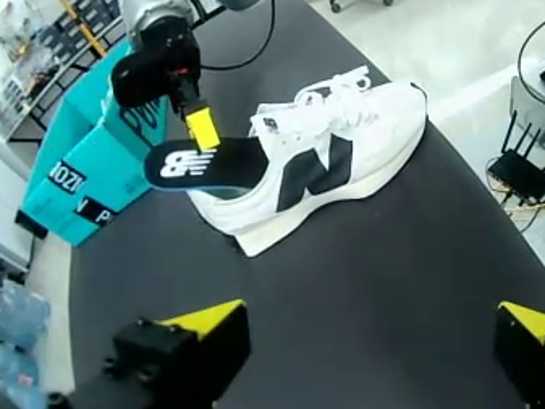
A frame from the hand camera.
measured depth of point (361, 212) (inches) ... 14.5
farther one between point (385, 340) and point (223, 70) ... point (223, 70)
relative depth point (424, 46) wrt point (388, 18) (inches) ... -10.7
